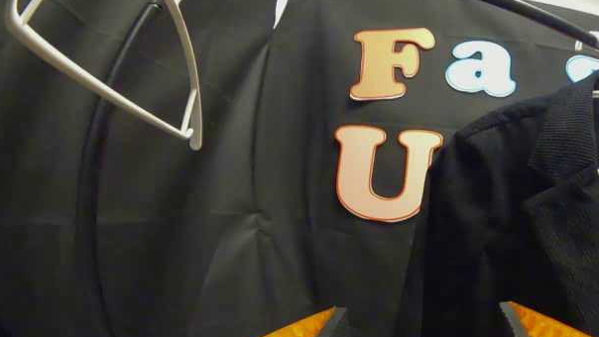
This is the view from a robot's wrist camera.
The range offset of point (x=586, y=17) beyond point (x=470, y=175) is 0.442 m.
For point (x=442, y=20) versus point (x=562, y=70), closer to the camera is point (x=562, y=70).
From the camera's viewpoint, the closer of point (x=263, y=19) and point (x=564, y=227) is point (x=564, y=227).
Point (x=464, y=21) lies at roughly 0.902 m from the camera.
